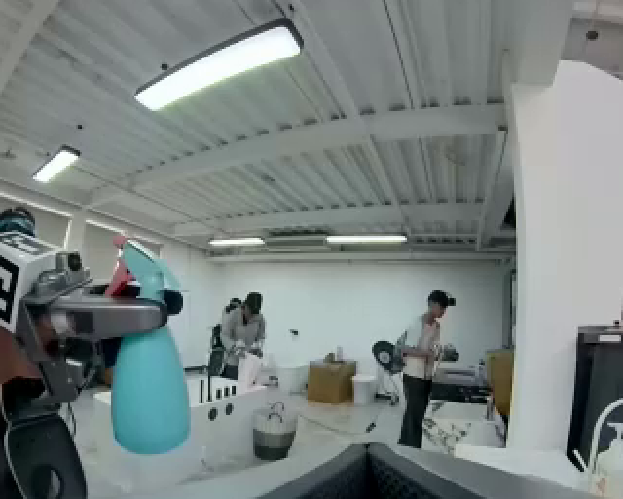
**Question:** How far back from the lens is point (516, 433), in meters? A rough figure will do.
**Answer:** 0.9 meters

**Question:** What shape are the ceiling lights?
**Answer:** Long and rectangular

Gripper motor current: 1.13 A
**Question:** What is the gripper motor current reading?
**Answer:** 1.13 A

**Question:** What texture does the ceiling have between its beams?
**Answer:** The ceiling has a ridged, corrugated texture.

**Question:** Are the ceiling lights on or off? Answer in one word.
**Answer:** On

